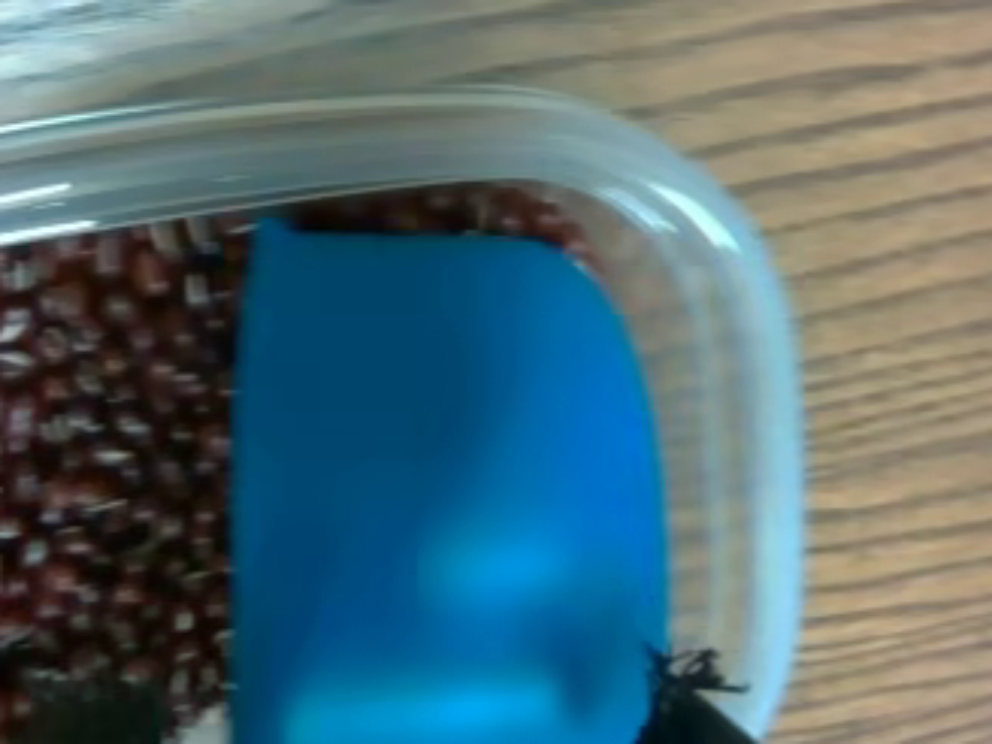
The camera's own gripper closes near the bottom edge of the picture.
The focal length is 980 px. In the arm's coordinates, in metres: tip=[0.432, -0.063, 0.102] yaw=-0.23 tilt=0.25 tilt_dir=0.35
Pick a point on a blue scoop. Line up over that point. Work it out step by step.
Blue scoop: at (449, 524)
Going straight down, the gripper lands at: (364, 598)
Error right in the picture: about 0.012 m
Error up in the picture: about 0.008 m
Picture right, in the arm's axes = (cos(yaw), sin(yaw)) = (cos(-0.23), sin(-0.23)) = (0.974, -0.228)
Picture up, in the arm's axes = (-sin(yaw), cos(yaw)) = (0.228, 0.974)
Move = error right * picture right + error up * picture up = 0.012 * (0.974, -0.228) + 0.008 * (0.228, 0.974) = (0.014, 0.005) m
Target = tip + move = (0.432, -0.063) + (0.014, 0.005) = (0.446, -0.058) m
Distance to move = sqrt(0.014^2 + 0.005^2) = 0.015 m
Lined up already (within 0.02 m)? 0.015 < 0.02, so yes
